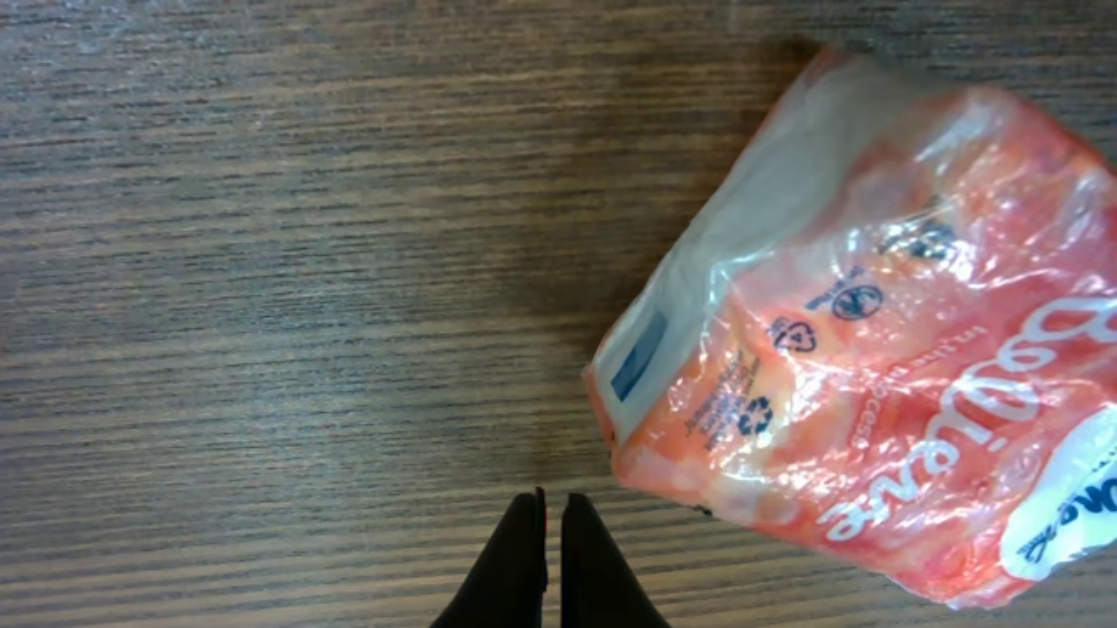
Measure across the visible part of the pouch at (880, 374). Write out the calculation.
Physical span ~ 5.3 cm
Edge pixels: (816, 548), (988, 87)
Span in pixels = sqrt((988 - 816)**2 + (548 - 87)**2) = 492 px
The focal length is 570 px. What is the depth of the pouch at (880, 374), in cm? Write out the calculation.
Distance = focal length * physical span / span in pixels = 570 * 5.3 / 492 = 6.1 cm
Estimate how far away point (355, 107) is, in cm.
6.7
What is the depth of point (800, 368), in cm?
5.8
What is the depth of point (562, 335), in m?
0.086
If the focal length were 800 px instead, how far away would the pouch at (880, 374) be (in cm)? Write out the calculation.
Distance = focal length * physical span / span in pixels = 800 * 5.3 / 492 = 8.6 cm
